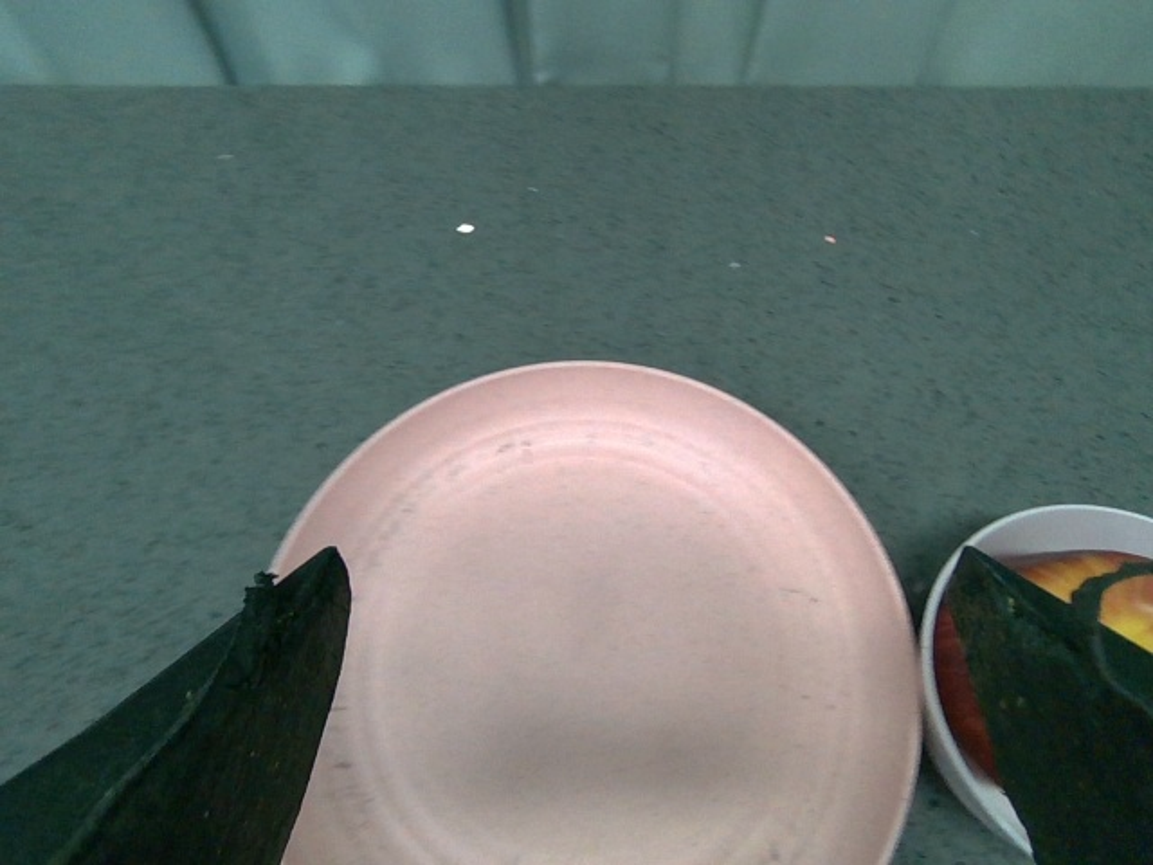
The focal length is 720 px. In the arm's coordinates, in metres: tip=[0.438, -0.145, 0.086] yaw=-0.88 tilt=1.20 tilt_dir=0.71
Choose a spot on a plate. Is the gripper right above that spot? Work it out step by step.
Plate: at (631, 649)
Going straight down, the gripper lands at: (625, 827)
Error right in the image ≈ 0.004 m
Error up in the image ≈ 0.058 m
Image right, in the arm's axes = (cos(yaw), sin(yaw)) = (cos(-0.88), sin(-0.88)) = (0.637, -0.771)
Image up, in the arm's axes = (-sin(yaw), cos(yaw)) = (0.771, 0.637)
Move = error right · image right + error up · image up = 0.004 · (0.637, -0.771) + 0.058 · (0.771, 0.637) = (0.047, 0.034) m
Goal = tip + move = (0.438, -0.145) + (0.047, 0.034) = (0.485, -0.111) m
Length of the move = √(0.047² + 0.034²) = 0.058 m
Lined up (within 0.02 m)? 0.058 ≥ 0.02, so no
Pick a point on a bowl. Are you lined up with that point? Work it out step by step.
Bowl: at (1054, 527)
Going straight down, the gripper lands at: (625, 827)
Error right in the image ≈ 0.151 m
Error up in the image ≈ 0.084 m
Image right, in the arm's axes = (cos(yaw), sin(yaw)) = (cos(-0.88), sin(-0.88)) = (0.637, -0.771)
Image up, in the arm's axes = (-sin(yaw), cos(yaw)) = (0.771, 0.637)
Move = error right · image right + error up · image up = 0.151 · (0.637, -0.771) + 0.084 · (0.771, 0.637) = (0.161, -0.063) m
Goal = tip + move = (0.438, -0.145) + (0.161, -0.063) = (0.599, -0.208) m
Length of the move = √(0.161² + (-0.063)²) = 0.173 m
Lined up (within 0.02 m)? 0.173 ≥ 0.02, so no
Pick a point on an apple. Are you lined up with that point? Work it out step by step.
Apple: at (1058, 572)
Going straight down, the gripper lands at: (625, 827)
Error right in the image ≈ 0.129 m
Error up in the image ≈ 0.054 m
Image right, in the arm's axes = (cos(yaw), sin(yaw)) = (cos(-0.88), sin(-0.88)) = (0.637, -0.771)
Image up, in the arm's axes = (-sin(yaw), cos(yaw)) = (0.771, 0.637)
Move = error right · image right + error up · image up = 0.129 · (0.637, -0.771) + 0.054 · (0.771, 0.637) = (0.124, -0.065) m
Goal = tip + move = (0.438, -0.145) + (0.124, -0.065) = (0.562, -0.210) m
Length of the move = √(0.124² + (-0.065)²) = 0.140 m
Lined up (within 0.02 m)? 0.140 ≥ 0.02, so no
